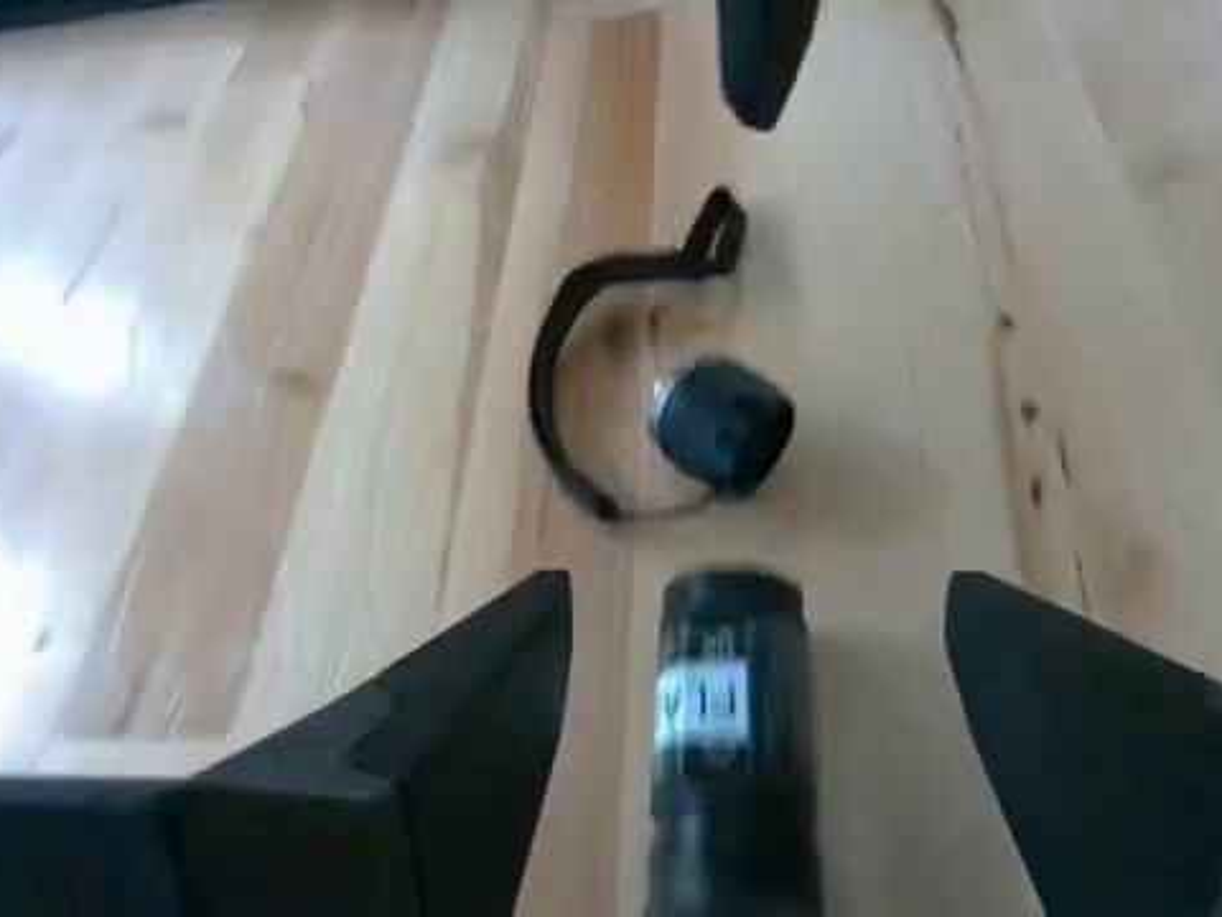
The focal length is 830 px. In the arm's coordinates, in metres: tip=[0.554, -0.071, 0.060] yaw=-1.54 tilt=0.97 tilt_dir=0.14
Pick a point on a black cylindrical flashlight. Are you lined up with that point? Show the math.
Black cylindrical flashlight: pixel (734, 867)
Going straight down, the gripper lands at: (775, 701)
Gap right in the picture ≈ -0.008 m
Gap up in the picture ≈ -0.026 m
Picture right, in the arm's axes = (cos(yaw), sin(yaw)) = (cos(-1.54), sin(-1.54)) = (0.031, -1.000)
Picture up, in the arm's axes = (-sin(yaw), cos(yaw)) = (1.000, 0.031)
Move = gap right × picture right + gap up × picture up = -0.008 × (0.031, -1.000) + (-0.026) × (1.000, 0.031) = (-0.026, 0.007) m
Target = tip + move = (0.554, -0.071) + (-0.026, 0.007) = (0.528, -0.064) m
Distance to move = √((-0.026)² + 0.007²) = 0.027 m
Lined up (within 0.02 m)? 0.027 ≥ 0.02, so no
